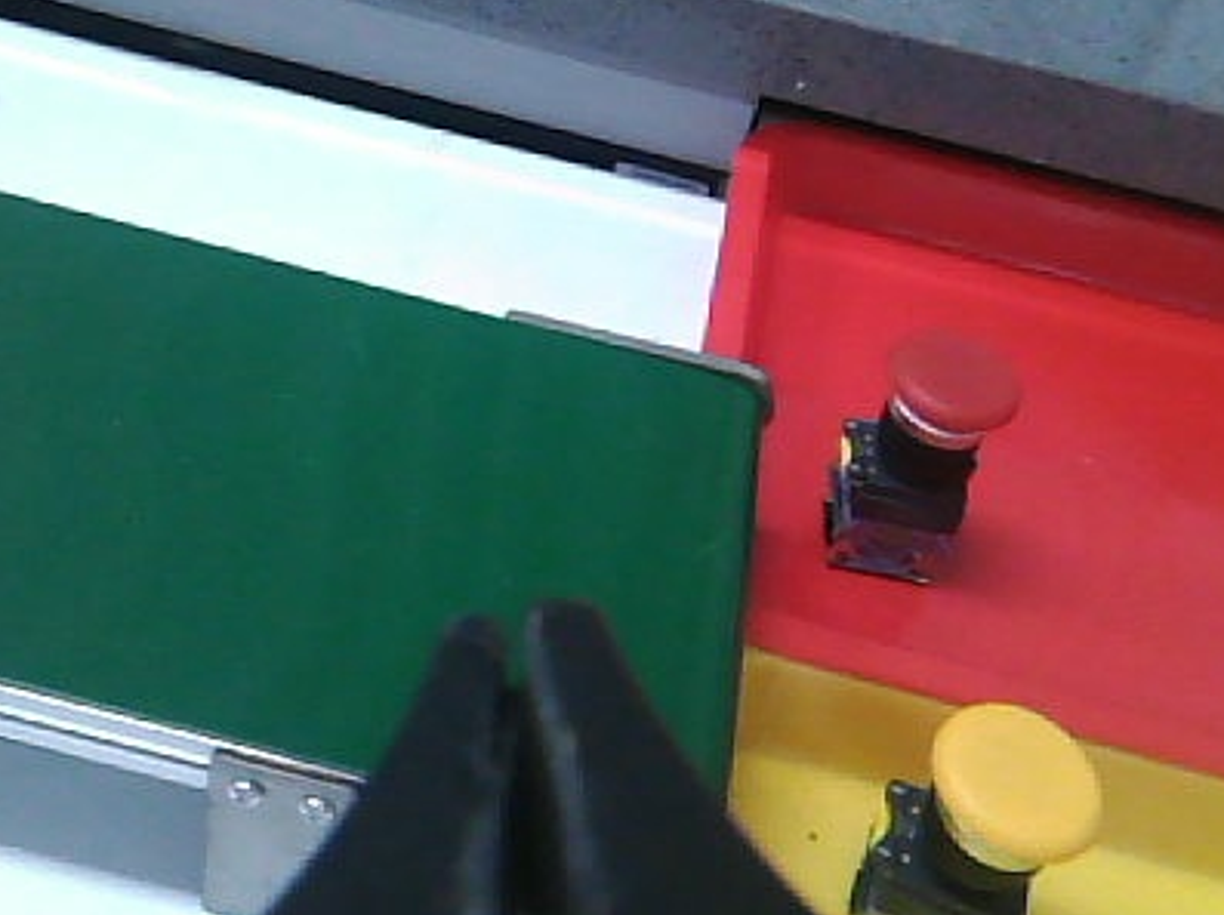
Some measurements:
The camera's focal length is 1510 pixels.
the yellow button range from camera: 34 cm
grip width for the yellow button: 4 cm
